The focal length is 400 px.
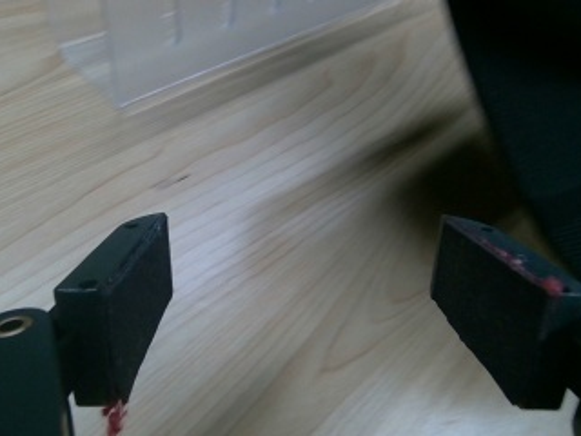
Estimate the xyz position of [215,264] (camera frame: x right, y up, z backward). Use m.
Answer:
(-0.033, -0.020, -0.170)

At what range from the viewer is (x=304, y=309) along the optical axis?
0.167 metres

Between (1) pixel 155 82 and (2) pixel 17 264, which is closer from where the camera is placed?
(2) pixel 17 264

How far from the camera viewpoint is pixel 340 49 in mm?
293

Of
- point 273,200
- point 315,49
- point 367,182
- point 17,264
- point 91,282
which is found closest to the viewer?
point 91,282

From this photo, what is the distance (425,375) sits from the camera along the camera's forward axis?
16.3 cm

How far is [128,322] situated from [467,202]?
207 mm

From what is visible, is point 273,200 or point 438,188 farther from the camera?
point 438,188

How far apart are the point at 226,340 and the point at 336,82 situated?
189 mm

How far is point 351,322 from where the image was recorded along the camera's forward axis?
6.67 inches

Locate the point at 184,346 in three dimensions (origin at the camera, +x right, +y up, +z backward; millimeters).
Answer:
(-40, -49, -147)

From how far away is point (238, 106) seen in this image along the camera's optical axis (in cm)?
23.2

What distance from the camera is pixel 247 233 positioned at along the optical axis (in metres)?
0.183

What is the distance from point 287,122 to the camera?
234mm

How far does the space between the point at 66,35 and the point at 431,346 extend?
25.4 cm

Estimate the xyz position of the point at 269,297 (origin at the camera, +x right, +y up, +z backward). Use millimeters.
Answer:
(-9, -34, -167)

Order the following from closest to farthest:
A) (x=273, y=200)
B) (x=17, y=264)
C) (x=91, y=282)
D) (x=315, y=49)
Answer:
(x=91, y=282) < (x=17, y=264) < (x=273, y=200) < (x=315, y=49)

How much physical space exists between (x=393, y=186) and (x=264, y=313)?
0.107 m

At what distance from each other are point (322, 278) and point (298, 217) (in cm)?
3.4

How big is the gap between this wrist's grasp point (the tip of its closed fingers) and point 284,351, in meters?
0.061

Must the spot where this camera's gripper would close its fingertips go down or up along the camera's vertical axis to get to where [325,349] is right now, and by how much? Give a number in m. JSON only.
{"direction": "down", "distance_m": 0.045}

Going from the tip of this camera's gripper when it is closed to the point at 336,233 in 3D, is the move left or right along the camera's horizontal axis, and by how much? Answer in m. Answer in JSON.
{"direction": "right", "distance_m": 0.020}

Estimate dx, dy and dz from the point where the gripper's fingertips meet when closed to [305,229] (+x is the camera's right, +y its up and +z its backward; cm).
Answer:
(0.5, 0.2, -7.8)

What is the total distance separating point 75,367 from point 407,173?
0.670 feet

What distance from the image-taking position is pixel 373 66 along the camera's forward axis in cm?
29.0

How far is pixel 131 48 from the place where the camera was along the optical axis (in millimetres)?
185

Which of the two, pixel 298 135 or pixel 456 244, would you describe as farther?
pixel 298 135
